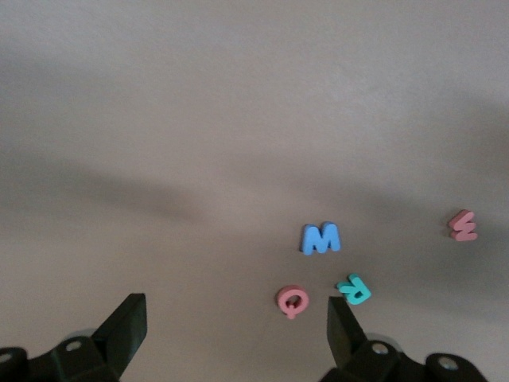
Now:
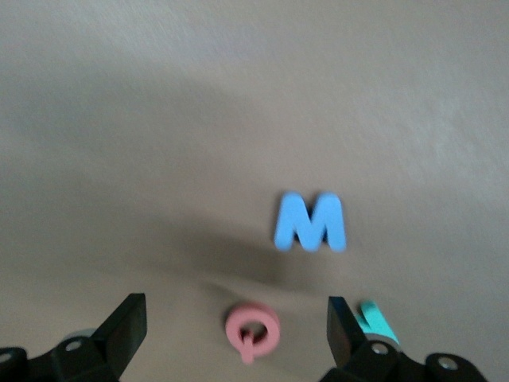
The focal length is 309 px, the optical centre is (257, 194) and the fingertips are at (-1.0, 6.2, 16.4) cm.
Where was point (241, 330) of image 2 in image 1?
[286, 301]
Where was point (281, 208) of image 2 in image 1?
[305, 234]
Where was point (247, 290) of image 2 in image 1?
[288, 278]
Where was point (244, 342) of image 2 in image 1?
[289, 308]
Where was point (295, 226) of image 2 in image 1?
[313, 242]
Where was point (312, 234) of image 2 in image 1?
[323, 245]
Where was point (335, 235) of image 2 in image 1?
[334, 244]
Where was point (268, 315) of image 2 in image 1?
[301, 291]
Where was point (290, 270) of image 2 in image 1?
[312, 264]
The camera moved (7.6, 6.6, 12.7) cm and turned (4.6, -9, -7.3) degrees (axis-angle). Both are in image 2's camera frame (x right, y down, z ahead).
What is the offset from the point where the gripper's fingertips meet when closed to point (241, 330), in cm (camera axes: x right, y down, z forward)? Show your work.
Same point in image 1: (286, 301)
Lens distortion: small
Without the rotation = (286, 301) rotated by (-4.6, 9, 7.3) degrees = (321, 339)
Parallax in x = 321 - 241 = 80 px
Pixels from centre = 321 - 257 = 64 px
Depth = (focal length * move right - pixels from centre * move ahead) / parallax = (309 * 7.6 - 64 * 12.7) / 80 = (2348.4 - 812.8) / 80 = 1535.6 / 80 = 19.2 cm
Right of the camera = (x - centre x) * depth / focal length = (241 - 257) * 19.2 / 309 = -1.0 cm
Down from the camera = (y - centre y) * depth / focal length = (330 - 194) * 19.2 / 309 = 8.5 cm
Offset = (right, down, depth) - fingertips = (-1.0, 8.5, 19.2) - (-1.0, 6.2, 16.4) = (0.0, 2.3, 2.8) cm
Between the fingers? no
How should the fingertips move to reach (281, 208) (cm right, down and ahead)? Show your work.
Same point in image 1: (305, 234)
Lens distortion: small
Without the rotation = (305, 234) rotated by (-4.6, 9, 7.3) degrees = (350, 271)
Parallax in x = 350 - 281 = 69 px
Pixels from centre = 350 - 257 = 93 px
Depth = (focal length * move right - pixels from centre * move ahead) / parallax = (309 * 7.6 - 93 * 12.7) / 69 = (2348.4 - 1181.1) / 69 = 1167.3 / 69 = 16.9 cm
Right of the camera = (x - centre x) * depth / focal length = (281 - 257) * 16.9 / 309 = 1.3 cm
Down from the camera = (y - centre y) * depth / focal length = (208 - 194) * 16.9 / 309 = 0.8 cm
Offset = (right, down, depth) - fingertips = (1.3, 0.8, 16.9) - (-1.0, 6.2, 16.4) = (2.3, -5.4, 0.5) cm
Between the fingers? no
